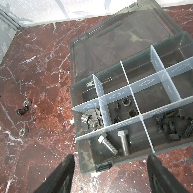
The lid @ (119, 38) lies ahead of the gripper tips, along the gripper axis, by 32.3cm.
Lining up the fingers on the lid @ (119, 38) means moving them 3.7cm right and 8.9cm up.
